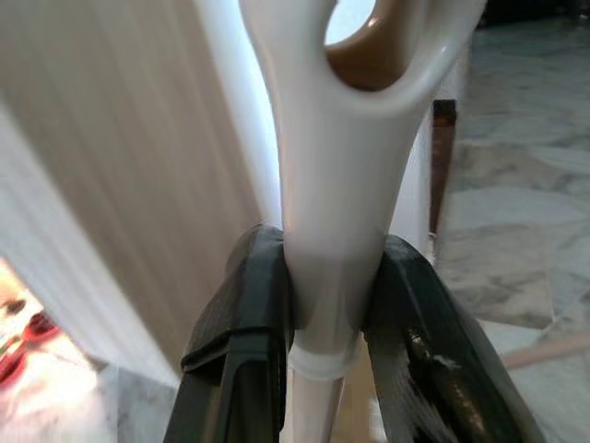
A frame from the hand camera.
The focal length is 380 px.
Looking through the camera, the white-handled broom located at (347,184) is about 6.2 cm away.
Looking through the camera, the spot at pixel (70,406) is about 100.9 cm away.
Looking through the camera, the spot at pixel (560,385) is about 81.3 cm away.
Looking through the camera, the spot at pixel (328,187) is about 6.3 cm away.
